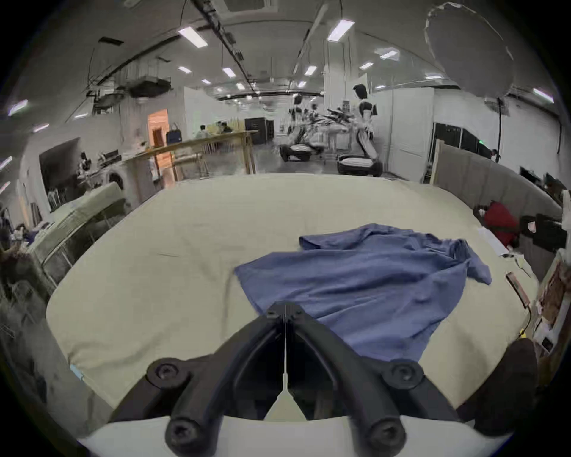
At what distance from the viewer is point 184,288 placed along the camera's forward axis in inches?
12.79

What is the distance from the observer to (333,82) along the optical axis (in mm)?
4155

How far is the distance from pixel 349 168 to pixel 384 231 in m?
2.224

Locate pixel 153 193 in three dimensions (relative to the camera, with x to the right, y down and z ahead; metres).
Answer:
(-2.028, -0.547, 2.044)

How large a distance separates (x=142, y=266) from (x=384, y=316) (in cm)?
63.4

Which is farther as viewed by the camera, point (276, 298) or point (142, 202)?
point (142, 202)

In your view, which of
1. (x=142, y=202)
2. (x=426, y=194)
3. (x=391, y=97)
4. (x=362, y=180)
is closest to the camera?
(x=426, y=194)

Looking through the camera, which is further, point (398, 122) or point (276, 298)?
point (398, 122)

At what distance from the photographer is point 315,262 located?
0.366m

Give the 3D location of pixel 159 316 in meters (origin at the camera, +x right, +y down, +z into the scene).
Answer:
(-0.261, 0.180, 0.255)

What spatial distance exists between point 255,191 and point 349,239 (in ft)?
2.023

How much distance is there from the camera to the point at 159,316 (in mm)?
255

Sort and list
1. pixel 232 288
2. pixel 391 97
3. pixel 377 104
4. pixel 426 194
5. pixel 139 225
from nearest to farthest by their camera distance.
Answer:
pixel 232 288 < pixel 139 225 < pixel 426 194 < pixel 391 97 < pixel 377 104

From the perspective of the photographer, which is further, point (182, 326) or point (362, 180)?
point (362, 180)

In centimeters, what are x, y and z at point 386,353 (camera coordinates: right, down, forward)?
(15.6, 19.4, 18.4)

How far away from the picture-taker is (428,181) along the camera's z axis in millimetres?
2037

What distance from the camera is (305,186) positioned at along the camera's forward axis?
0.927 metres

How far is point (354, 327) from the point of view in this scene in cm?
19.9

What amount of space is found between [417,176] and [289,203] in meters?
2.882

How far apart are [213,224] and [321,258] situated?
0.417m

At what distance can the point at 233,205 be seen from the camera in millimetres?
734

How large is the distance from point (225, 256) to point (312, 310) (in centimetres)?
26.8

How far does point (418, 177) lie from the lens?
224.0cm
